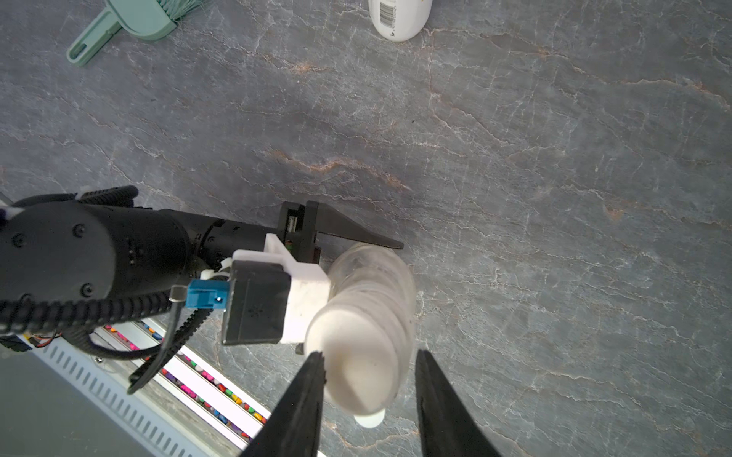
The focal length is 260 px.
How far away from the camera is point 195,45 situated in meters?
0.312

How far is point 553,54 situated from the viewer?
0.924 ft

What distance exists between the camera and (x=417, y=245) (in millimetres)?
293

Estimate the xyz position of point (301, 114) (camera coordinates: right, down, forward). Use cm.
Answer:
(-7.8, -11.8, 30.2)

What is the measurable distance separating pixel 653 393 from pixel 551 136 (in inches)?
11.09

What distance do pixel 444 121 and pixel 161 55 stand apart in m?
0.353

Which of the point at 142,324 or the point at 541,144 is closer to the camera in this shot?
the point at 541,144

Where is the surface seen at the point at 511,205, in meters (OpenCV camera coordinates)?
(0.159, -0.017, 0.286)

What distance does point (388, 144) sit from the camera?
11.62 inches

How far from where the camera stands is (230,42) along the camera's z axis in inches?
12.15

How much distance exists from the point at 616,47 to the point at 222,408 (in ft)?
1.957

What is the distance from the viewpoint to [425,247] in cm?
29.3

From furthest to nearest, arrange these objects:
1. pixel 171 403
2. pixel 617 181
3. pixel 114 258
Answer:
1. pixel 171 403
2. pixel 617 181
3. pixel 114 258

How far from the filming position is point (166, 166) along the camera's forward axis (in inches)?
12.41

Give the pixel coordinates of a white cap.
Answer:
[357,364]

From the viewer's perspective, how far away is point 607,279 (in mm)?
279

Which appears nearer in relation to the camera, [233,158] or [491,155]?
[491,155]

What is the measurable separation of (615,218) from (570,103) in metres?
0.126
